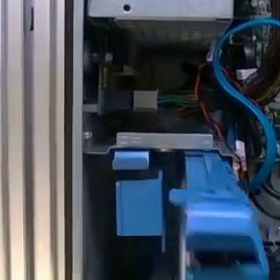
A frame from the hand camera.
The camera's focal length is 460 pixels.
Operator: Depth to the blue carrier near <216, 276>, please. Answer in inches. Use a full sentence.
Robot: The blue carrier near <216, 276> sits 4.3 in from the camera.
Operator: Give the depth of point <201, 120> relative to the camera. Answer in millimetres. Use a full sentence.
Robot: Looking through the camera, point <201, 120> is about 281 mm away.
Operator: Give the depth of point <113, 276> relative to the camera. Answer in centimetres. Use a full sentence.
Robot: The distance between the lens and point <113, 276> is 30.6 cm.
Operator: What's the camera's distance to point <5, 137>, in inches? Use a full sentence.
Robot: From the viewpoint of this photo, point <5, 137> is 15.0 in away.
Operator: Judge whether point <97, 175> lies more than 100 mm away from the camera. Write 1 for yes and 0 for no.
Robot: 1
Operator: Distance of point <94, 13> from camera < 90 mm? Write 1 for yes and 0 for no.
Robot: 0
